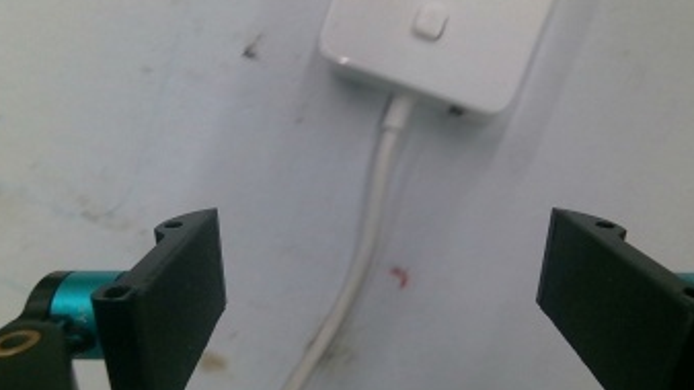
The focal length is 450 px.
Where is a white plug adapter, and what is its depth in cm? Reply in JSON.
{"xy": [438, 42], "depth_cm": 18.4}
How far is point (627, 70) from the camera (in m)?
0.20
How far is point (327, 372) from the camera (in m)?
0.23
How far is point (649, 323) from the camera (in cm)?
7.6
